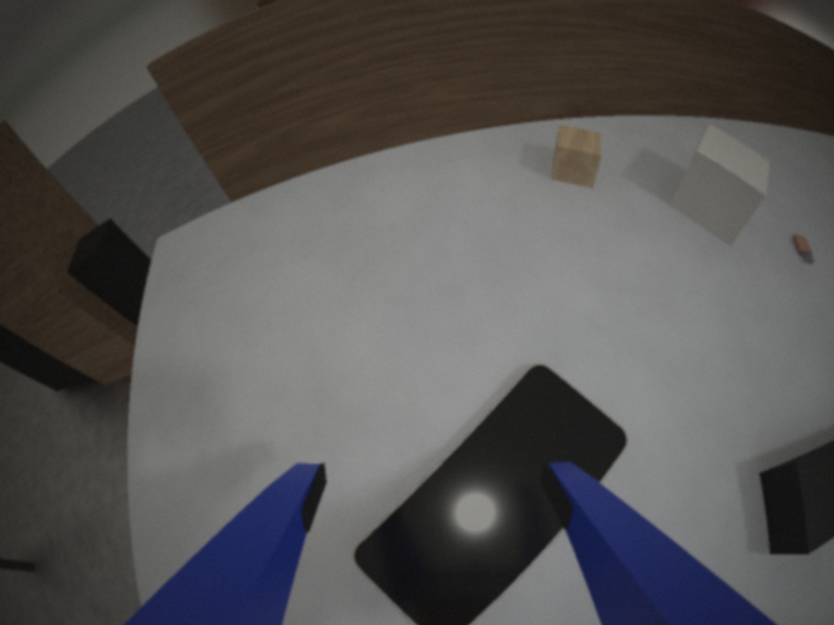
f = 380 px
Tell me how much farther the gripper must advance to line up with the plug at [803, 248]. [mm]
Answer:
102 mm.
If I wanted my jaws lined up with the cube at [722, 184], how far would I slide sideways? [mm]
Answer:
Right by 208 mm.
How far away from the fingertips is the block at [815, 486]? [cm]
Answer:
20.8 cm.
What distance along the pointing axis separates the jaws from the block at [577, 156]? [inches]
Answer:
5.8 in.
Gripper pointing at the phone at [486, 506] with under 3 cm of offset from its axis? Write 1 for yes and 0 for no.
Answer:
0
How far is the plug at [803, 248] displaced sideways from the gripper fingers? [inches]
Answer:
Right by 13.0 in.
